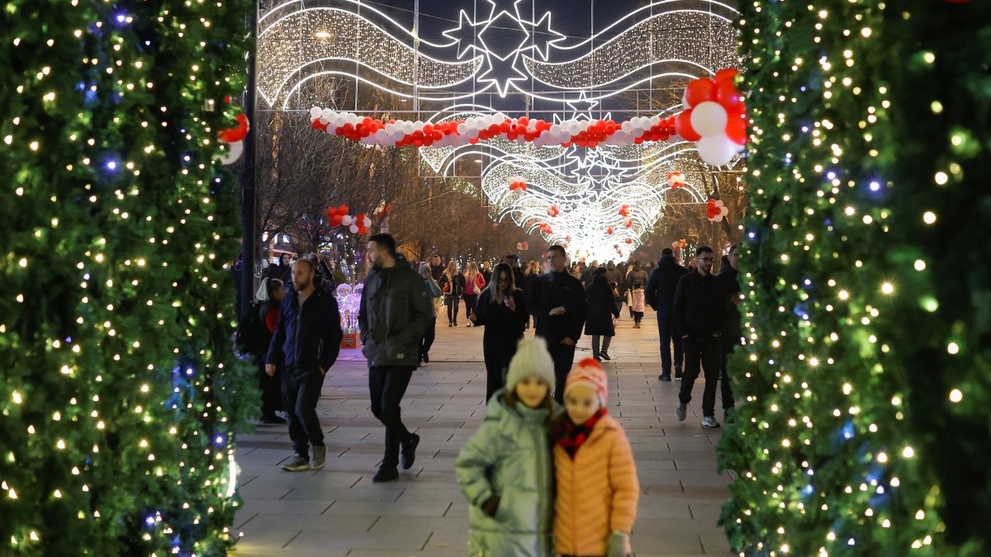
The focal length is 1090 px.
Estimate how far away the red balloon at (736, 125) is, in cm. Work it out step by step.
Edge pixels: (741, 112), (737, 144)
Physical size ≈ 33.7 cm
Size in pixels = √((741 − 737)² + (144 − 112)²) = 32 px
Depth = focal length × physical size ÷ size in pixels = 1090 × 33.7 ÷ 32 = 1147.9 cm
